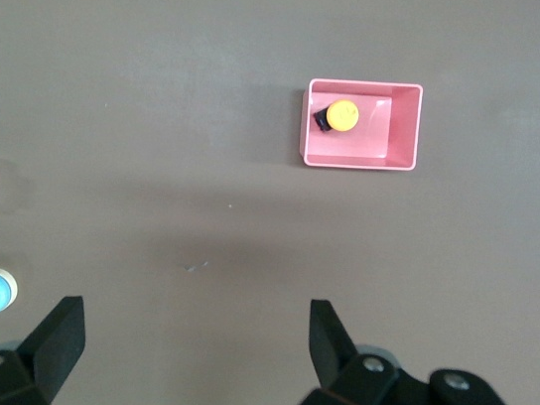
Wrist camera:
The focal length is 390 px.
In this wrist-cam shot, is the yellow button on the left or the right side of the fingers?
right
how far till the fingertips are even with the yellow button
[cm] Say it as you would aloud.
thirty-two centimetres
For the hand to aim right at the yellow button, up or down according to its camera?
up
